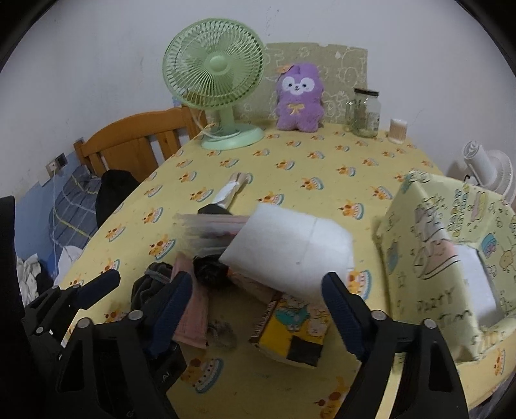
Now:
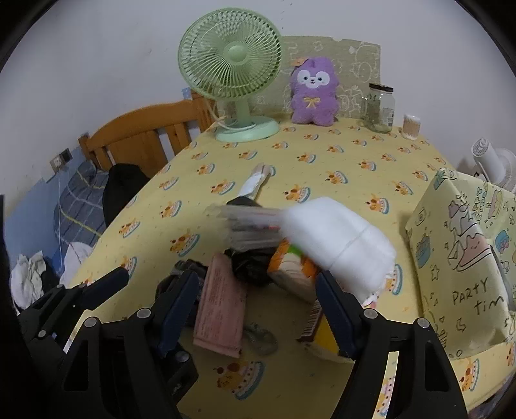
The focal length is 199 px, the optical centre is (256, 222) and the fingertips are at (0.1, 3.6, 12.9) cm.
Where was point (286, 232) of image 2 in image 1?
[239, 239]
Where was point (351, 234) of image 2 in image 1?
[301, 241]
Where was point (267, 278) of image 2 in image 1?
[227, 281]
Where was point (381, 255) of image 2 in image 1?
[329, 262]
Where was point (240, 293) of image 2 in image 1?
[203, 294]
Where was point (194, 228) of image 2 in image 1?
[171, 234]
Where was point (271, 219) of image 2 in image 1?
[232, 227]
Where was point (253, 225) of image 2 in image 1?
[214, 232]
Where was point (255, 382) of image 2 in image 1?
[214, 377]
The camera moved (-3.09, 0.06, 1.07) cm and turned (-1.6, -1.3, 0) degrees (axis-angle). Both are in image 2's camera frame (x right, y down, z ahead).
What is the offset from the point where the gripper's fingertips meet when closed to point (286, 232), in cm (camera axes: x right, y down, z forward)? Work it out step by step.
Same point in image 1: (239, 239)
Lens distortion: small
Without the rotation = (239, 239) rotated by (1.6, 1.3, 0) degrees = (244, 233)
Parallax in x = 244 − 286 = -42 px
Pixels from centre = 244 − 256 = -12 px
Depth = (focal length × move right − pixels from centre × move ahead) / parallax = (199 × (-3.09) − (-12) × 1.07) / (-42) = (-614.91 − (-12.84)) / (-42) = -602.07 / (-42) = 14.3 cm
Right of the camera = (x − centre x) × depth / focal length = (286 − 256) × 14.3 / 199 = 2.2 cm
Down from the camera = (y − centre y) × depth / focal length = (232 − 222) × 14.3 / 199 = 0.7 cm
From the fingertips = (right, down, depth) − fingertips = (2.2, 0.7, 14.3) − (0.1, 3.6, 12.9) = (2.1, -2.9, 1.4) cm
Between the fingers? no
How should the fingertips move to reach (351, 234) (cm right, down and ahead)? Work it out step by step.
Same point in image 1: (301, 241)
Lens distortion: too large to triangulate
Depth ≈ 13.0 cm
Right of the camera ≈ 6.7 cm
Down from the camera ≈ 0.9 cm
From the fingertips = (right, down, depth) − fingertips = (6.7, 0.9, 13.0) − (0.1, 3.6, 12.9) = (6.6, -2.7, 0.1) cm
Between the fingers? no
